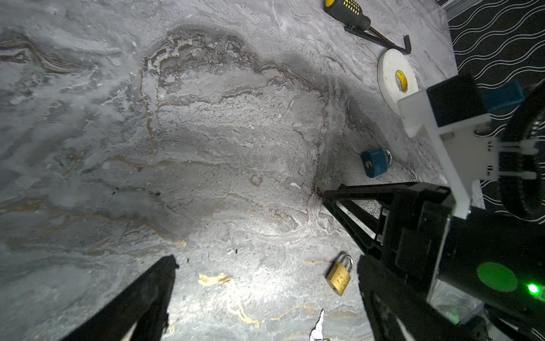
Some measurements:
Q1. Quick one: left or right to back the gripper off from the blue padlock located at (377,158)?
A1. left

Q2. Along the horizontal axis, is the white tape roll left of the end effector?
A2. no

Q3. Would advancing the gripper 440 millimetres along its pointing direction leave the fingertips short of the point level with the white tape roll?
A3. no

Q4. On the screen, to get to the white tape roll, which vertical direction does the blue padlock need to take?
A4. up

